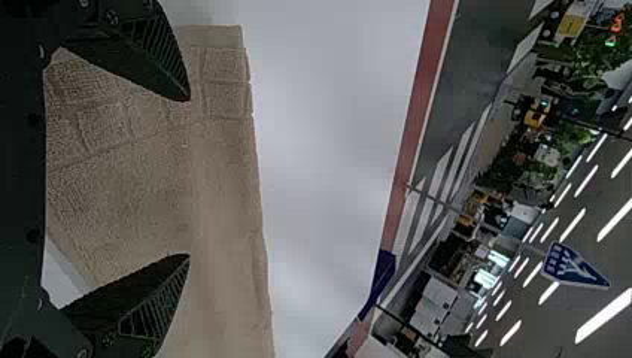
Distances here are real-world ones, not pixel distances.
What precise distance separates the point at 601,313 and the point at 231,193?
19.546 ft

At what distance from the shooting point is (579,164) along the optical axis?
817.8 centimetres

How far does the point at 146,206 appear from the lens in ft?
0.817

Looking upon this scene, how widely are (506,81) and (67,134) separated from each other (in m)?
6.921

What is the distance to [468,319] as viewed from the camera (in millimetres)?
8463

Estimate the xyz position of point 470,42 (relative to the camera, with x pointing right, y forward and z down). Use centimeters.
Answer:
(165.7, 344.6, -145.3)

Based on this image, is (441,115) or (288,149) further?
(441,115)

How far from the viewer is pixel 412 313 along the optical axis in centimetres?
834.9

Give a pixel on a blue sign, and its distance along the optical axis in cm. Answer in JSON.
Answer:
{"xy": [573, 266], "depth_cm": 289.5}

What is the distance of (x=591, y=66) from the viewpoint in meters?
6.601

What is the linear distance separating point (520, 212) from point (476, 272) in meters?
1.947

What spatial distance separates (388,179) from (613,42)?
865.7 cm

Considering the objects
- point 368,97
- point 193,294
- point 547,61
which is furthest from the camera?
point 547,61

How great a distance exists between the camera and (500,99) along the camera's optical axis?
6079 mm

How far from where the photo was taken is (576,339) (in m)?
4.704

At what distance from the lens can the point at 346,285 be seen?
30.73 inches

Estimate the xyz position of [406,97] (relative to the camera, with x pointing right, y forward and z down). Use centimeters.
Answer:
(15.6, 56.1, -13.9)
